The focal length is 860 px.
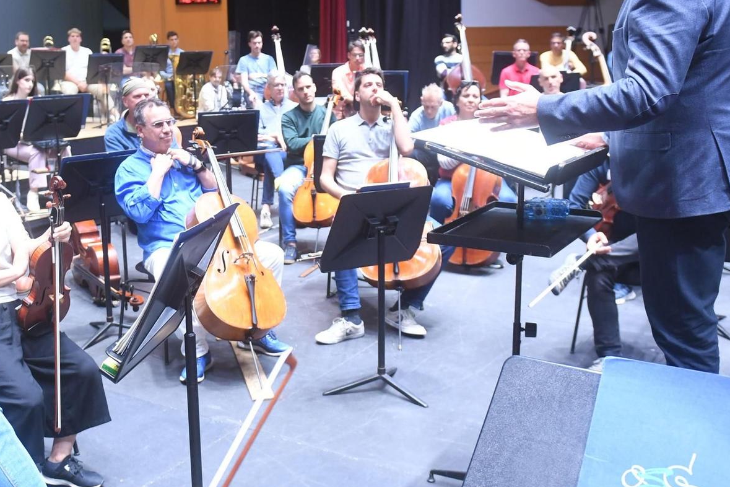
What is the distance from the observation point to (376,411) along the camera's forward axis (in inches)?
154

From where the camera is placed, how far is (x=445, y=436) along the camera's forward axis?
3694 millimetres

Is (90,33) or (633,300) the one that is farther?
(90,33)

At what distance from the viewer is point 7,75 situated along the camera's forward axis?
943 centimetres

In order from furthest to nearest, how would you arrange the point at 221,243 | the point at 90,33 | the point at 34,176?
the point at 90,33 → the point at 34,176 → the point at 221,243

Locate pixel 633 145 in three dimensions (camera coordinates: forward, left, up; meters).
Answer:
(2.29, -0.69, 0.26)

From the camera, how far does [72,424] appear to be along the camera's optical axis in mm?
3245

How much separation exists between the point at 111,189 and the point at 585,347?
270 cm

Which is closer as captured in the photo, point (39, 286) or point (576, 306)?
point (39, 286)

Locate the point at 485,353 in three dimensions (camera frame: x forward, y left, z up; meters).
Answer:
(4.64, -0.63, -0.58)

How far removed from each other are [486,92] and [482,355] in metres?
7.31

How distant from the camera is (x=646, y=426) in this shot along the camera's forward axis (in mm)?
1702

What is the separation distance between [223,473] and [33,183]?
195 inches

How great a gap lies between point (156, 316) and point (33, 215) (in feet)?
15.5

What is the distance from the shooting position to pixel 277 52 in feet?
29.6

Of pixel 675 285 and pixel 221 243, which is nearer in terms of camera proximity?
pixel 675 285

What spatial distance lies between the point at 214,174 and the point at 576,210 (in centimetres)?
191

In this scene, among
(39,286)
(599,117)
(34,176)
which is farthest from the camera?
(34,176)

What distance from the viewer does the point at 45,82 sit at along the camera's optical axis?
10371 mm

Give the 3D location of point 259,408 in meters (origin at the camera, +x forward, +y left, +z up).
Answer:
(3.79, 0.46, -0.72)

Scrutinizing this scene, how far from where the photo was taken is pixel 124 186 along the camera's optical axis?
4.36 metres

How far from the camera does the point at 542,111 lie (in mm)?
2144

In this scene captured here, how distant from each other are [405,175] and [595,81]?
23.5 ft
